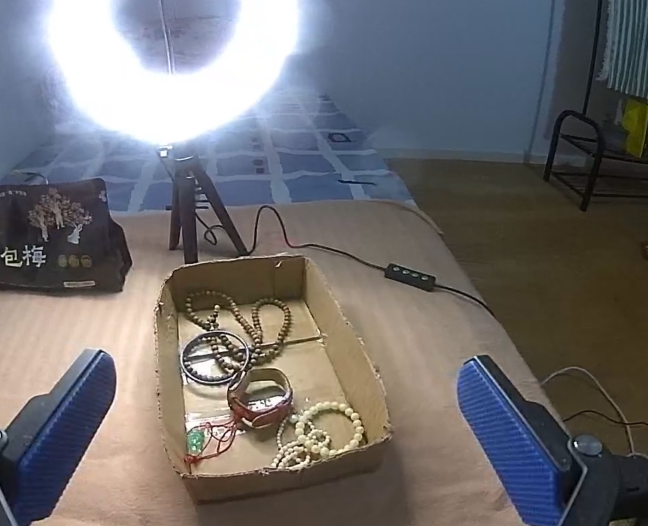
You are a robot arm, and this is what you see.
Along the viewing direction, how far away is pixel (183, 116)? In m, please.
0.425
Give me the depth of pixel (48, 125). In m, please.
1.045
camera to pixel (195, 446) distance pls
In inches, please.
12.8
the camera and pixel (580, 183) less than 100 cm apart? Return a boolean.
false
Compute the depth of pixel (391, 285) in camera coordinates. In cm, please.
55.4
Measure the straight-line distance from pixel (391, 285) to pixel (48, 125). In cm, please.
117.4
